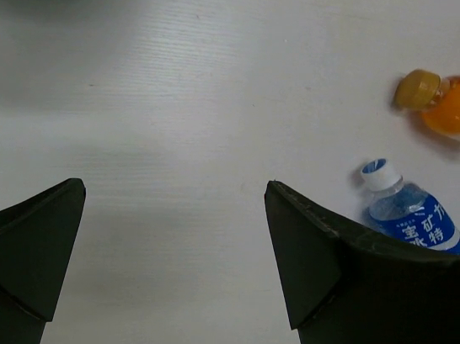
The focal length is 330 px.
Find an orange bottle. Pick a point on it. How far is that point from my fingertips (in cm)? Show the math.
Where the fingertips would meet: at (172, 187), depth ≈ 14.9 cm
Orange bottle: at (430, 94), depth ≈ 32.5 cm
Forward = object depth - fingertip depth = 32.5 - 14.9 = 17.6 cm
Right of the fingertips ≈ 24.9 cm
Down from the fingertips ≈ -7.2 cm
Total distance = sqrt(forward^2 + right^2 + down^2) = sqrt(17.6^2 + 24.9^2 + (-7.2)^2) = 31.3 cm
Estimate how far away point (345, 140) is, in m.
0.347
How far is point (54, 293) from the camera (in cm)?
11.9
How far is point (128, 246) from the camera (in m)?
0.307
